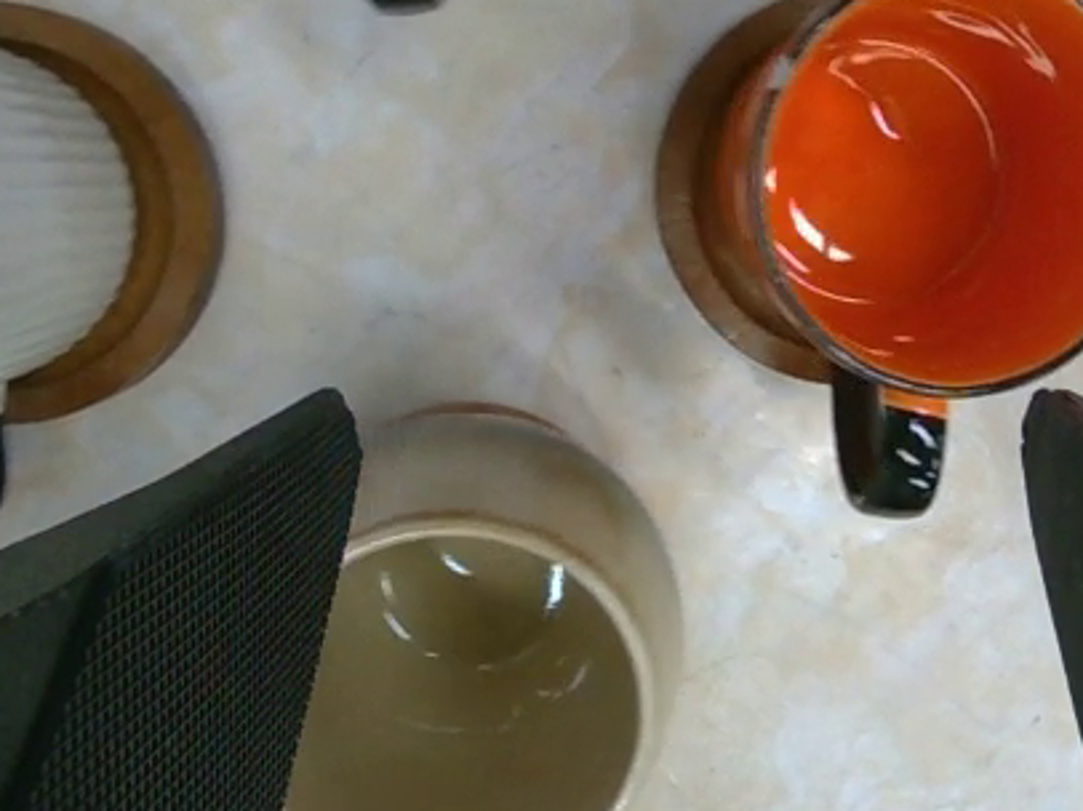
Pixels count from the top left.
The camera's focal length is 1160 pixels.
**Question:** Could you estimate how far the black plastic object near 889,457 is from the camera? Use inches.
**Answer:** 9.9 inches or so.

